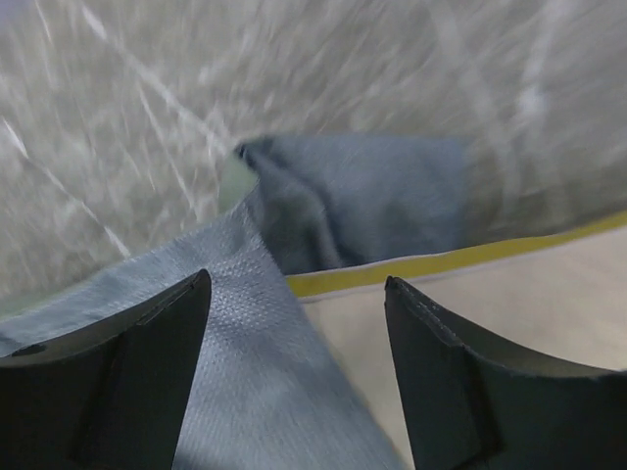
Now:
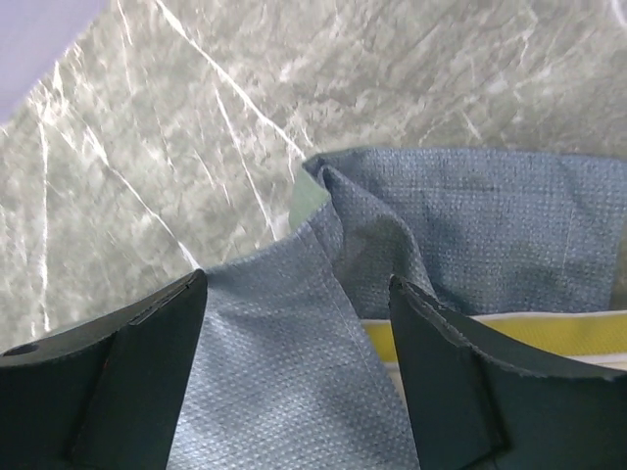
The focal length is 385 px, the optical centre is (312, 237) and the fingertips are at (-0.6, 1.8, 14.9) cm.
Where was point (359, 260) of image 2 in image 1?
[274, 228]
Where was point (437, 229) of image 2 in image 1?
[333, 198]
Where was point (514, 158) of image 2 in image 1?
[388, 142]
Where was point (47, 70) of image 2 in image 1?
out of view
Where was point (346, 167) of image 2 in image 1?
[262, 152]
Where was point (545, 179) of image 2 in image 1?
[408, 157]
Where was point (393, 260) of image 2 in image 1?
[302, 226]
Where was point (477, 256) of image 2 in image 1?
[363, 216]
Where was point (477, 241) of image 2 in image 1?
[363, 204]
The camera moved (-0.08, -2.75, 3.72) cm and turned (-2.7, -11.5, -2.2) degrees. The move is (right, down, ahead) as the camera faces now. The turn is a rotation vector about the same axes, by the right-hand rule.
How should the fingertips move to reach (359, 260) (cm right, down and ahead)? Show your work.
Same point in image 1: (274, 228)
Lens distortion: small
With the camera's turn undone = (274, 228) rotated by (2.7, 11.5, 2.2) degrees = (352, 210)
Disparity in y = 210 - 260 = -50 px
Pixels from centre = 210 - 237 = -27 px
Depth = (focal length * move down - pixels from centre * move ahead) / disparity = (385 * (-2.75) - (-27) * 3.72) / (-50) = (-1058.75 - (-100.44)) / (-50) = -958.31 / (-50) = 19.2 cm
Right of the camera = (x - centre x) * depth / focal length = (359 - 312) * 19.2 / 385 = 2.3 cm
Down from the camera = (y - centre y) * depth / focal length = (260 - 237) * 19.2 / 385 = 1.1 cm
Offset = (right, down, depth) - fingertips = (2.3, 1.1, 19.2) - (-0.6, 1.8, 14.9) = (2.9, -0.7, 4.3) cm
Would closing now pinch that exact spot? no
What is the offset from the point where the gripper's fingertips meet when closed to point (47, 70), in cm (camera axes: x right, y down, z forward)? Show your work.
Same point in image 1: out of view, so can't triangulate
Depth by eye ~ 27.7 cm
Right of the camera ~ -19.3 cm
Down from the camera ~ -12.2 cm
Offset = (right, down, depth) - fingertips = (-19.3, -12.2, 27.7) - (-0.6, 1.8, 14.9) = (-18.7, -14.0, 12.8) cm
Would closing now pinch that exact spot? no
